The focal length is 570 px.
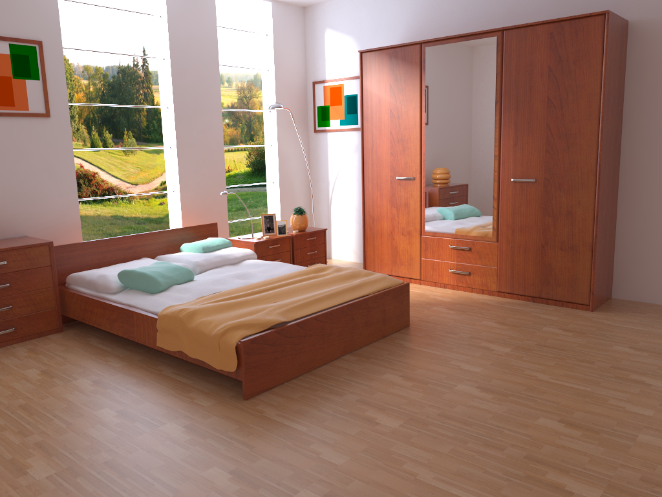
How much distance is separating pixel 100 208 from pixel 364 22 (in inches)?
142

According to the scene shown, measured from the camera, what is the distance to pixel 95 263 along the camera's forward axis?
4.16m

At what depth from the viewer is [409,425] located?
245 centimetres

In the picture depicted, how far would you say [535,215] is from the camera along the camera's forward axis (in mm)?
4162

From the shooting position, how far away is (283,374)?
9.57 ft

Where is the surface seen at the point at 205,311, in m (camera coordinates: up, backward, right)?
(-0.34, -3.06, -0.67)

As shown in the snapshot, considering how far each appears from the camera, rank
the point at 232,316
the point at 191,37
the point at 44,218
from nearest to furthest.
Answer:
the point at 232,316 → the point at 44,218 → the point at 191,37

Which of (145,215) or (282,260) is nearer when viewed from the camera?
(282,260)

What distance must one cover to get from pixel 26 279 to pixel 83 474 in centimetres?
194

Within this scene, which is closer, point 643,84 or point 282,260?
point 643,84

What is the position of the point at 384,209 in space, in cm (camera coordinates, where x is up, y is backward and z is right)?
(34, -503, 47)

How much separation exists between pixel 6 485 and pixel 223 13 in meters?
6.33

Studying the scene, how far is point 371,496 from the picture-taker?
1.97 meters

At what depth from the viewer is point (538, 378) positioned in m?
2.90

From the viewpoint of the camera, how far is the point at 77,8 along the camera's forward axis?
6.18m

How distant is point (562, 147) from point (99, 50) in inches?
199

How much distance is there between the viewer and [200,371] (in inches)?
122

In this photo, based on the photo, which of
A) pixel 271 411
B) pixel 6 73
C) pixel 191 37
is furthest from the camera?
pixel 191 37

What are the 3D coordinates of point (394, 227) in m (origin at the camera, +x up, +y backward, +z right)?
(0.18, -4.99, 0.55)

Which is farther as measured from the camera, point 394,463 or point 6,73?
point 6,73

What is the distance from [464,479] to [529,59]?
3.06 m

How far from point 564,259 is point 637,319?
1.98 ft

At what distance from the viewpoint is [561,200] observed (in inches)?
159
